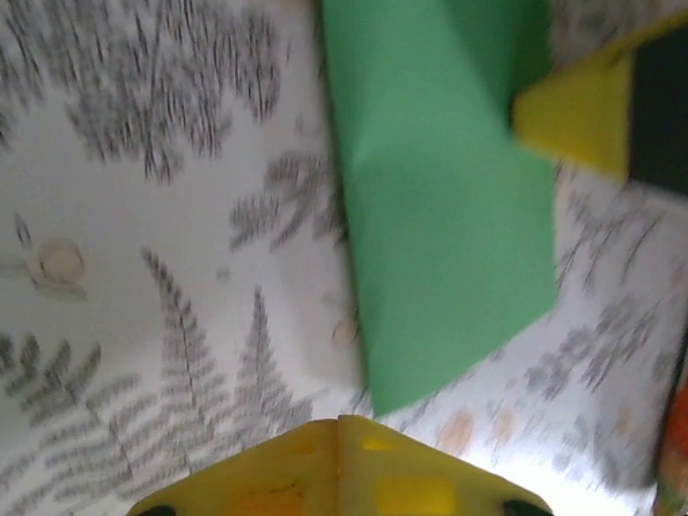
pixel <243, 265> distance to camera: 12cm
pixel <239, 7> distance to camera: 11cm
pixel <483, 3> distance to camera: 16cm
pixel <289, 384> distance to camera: 14cm
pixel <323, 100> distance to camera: 13cm
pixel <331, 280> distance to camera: 14cm
